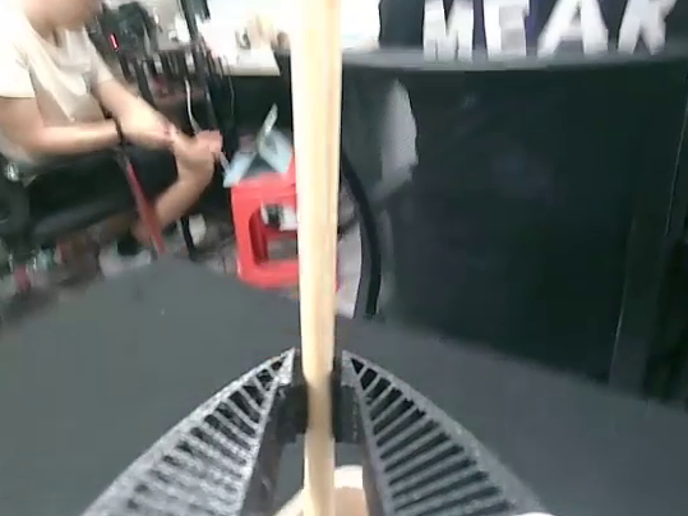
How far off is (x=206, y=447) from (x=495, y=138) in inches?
19.63

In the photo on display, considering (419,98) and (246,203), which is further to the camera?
(246,203)

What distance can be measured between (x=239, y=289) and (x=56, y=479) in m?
0.222

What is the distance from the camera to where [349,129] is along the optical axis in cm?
63.8

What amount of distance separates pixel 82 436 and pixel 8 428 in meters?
0.067

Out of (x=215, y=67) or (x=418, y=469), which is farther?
(x=215, y=67)

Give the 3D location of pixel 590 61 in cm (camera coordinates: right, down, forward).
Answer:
(19.5, -15.5, 46.0)

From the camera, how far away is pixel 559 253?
595mm

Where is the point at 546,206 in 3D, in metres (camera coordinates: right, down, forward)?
(0.200, -0.051, 0.568)

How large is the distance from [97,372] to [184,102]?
1.422 meters

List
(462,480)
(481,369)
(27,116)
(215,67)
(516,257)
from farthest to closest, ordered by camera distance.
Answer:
(215,67)
(27,116)
(516,257)
(481,369)
(462,480)

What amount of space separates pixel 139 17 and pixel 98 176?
1.692ft

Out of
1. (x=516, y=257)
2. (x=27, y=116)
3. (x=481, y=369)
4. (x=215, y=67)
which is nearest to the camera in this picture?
(x=481, y=369)

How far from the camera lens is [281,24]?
1.866m

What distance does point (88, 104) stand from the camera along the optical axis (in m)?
1.469

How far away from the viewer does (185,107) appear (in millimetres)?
1769

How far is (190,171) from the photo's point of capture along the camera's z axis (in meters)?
1.562

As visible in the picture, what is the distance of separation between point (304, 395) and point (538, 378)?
1.139 feet

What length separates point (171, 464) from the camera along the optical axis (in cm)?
9.2

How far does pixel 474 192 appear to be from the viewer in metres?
0.599

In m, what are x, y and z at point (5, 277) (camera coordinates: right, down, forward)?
(-1.012, 0.060, 1.761)

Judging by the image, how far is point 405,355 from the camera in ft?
1.541

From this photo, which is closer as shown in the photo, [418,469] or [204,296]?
[418,469]
